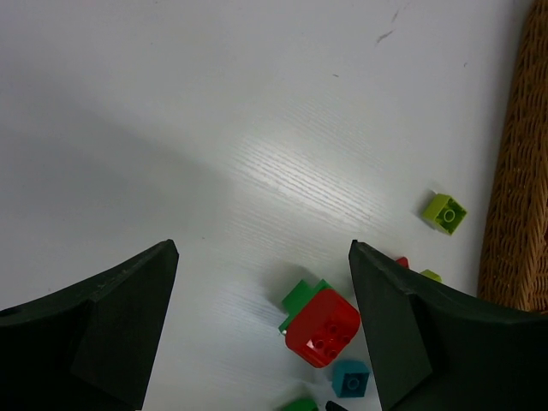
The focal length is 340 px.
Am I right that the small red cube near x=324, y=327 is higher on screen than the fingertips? No
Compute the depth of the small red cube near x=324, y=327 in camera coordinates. Approximately 273 millimeters
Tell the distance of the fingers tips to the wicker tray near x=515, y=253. Approximately 332 millimeters
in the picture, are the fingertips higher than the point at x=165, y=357 Yes
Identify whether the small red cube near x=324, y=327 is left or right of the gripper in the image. Right
